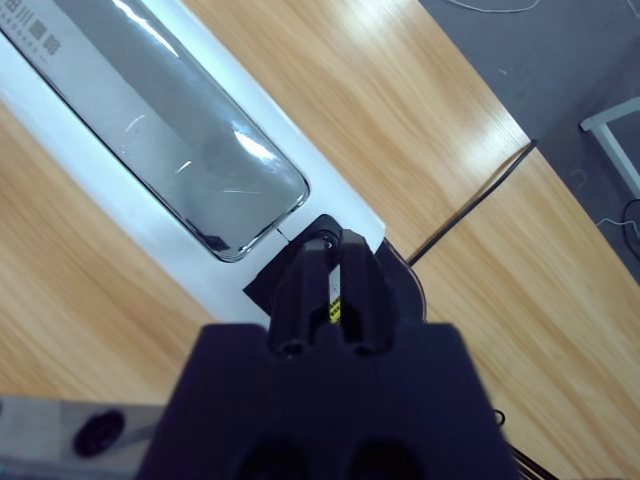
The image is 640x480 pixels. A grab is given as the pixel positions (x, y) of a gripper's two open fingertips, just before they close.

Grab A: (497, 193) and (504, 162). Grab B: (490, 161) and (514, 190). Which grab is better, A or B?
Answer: B

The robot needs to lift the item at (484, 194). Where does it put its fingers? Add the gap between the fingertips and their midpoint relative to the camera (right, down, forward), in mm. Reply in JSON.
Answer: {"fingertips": [[495, 167], [508, 184]], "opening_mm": 29, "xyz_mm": [232, -106, 396]}

